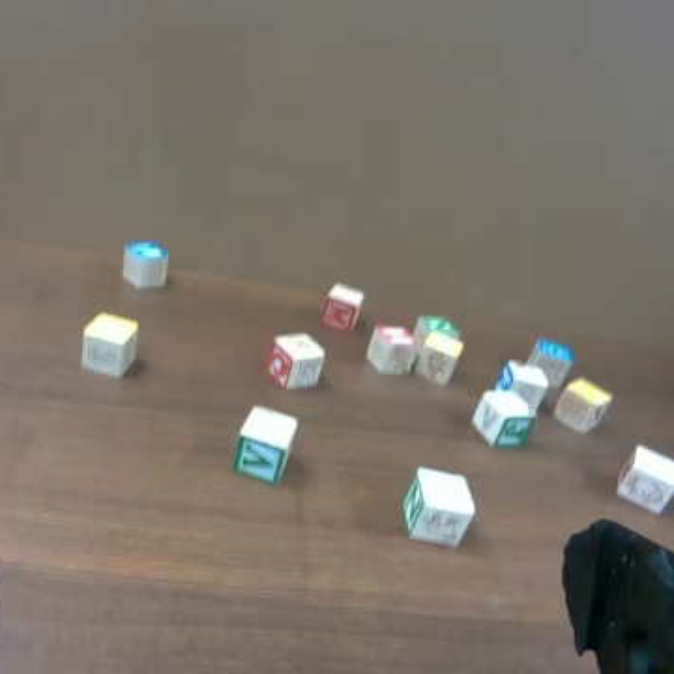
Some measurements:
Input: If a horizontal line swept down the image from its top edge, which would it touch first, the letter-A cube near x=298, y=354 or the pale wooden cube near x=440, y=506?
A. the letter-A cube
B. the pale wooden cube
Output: A
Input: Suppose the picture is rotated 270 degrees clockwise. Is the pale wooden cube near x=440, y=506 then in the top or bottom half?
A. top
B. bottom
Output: A
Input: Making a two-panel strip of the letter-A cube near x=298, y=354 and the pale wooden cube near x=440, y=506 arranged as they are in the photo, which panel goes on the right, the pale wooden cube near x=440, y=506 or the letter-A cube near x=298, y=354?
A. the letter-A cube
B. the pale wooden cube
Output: B
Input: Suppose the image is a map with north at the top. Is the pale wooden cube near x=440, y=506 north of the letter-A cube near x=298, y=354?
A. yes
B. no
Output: B
